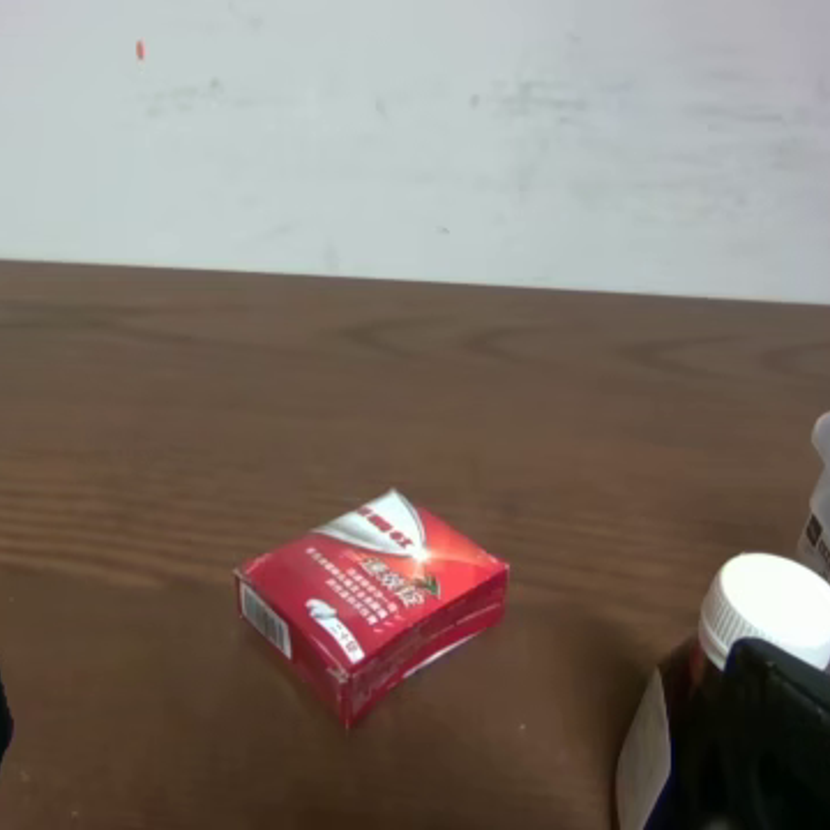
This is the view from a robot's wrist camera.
Which direction, right or left, would a robot push the small red box @ (x=372, y=595) to get it to the white cap @ (x=771, y=602)? Return JSON.

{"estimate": "right"}

Benchmarked against the small red box @ (x=372, y=595), is the white cap @ (x=771, y=602) farther or closer from the viewer's standpoint? Return JSON.

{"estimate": "closer"}

